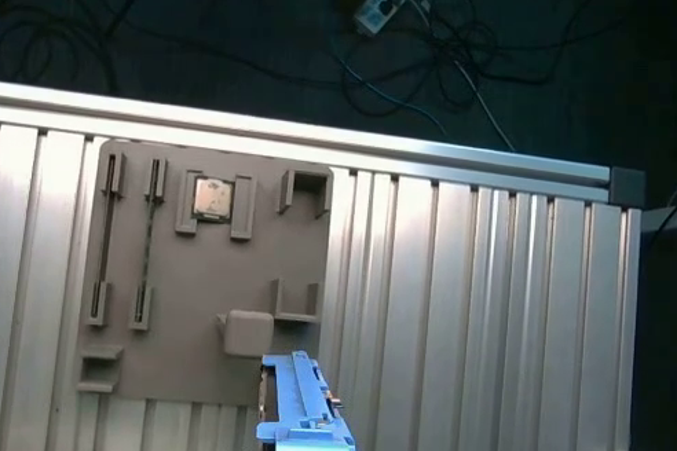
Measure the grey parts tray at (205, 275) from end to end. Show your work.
Actual span: about 21.7 cm
Edges: (192, 400), (217, 151)
Span in the image = sqrt((217 - 192)^2 + (400 - 151)^2) = 250 px
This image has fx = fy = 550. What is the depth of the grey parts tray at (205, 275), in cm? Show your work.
Distance from the camera = focal length * actual span / span in the image = 550 * 21.7 / 250 = 47.7 cm
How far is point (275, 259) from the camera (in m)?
0.482
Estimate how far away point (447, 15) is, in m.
1.398
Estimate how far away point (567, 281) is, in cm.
52.3
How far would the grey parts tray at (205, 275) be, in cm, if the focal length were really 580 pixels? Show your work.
Distance from the camera = focal length * actual span / span in the image = 580 * 21.7 / 250 = 50.3 cm
